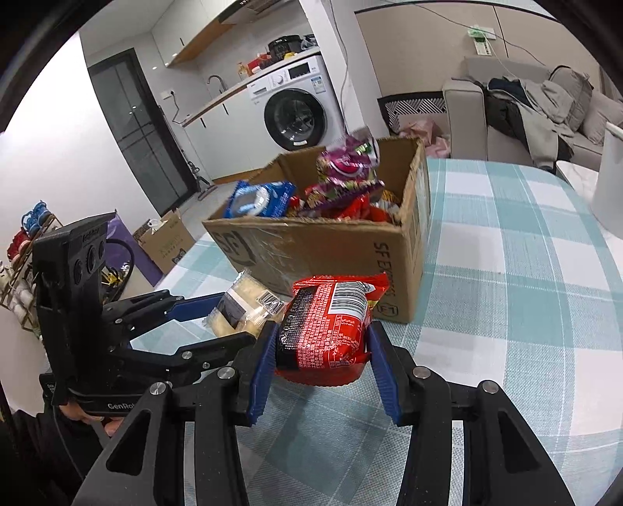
Q1. Need depth of the red snack packet seen at (331, 322) from the camera. Answer in centimeters.
A1. ~11cm

Q2. Need depth of the checked worktop seen at (506, 272) from the camera. Answer in centimeters.
A2. ~19cm

Q3. Need depth of point (277, 85) from the camera. Answer in centimeters.
A3. ~127cm

Q4. Need depth of point (339, 87) from the camera. Answer in centimeters.
A4. ~118cm

Q5. Need depth of point (312, 229) from the camera. Answer in centimeters.
A5. ~15cm

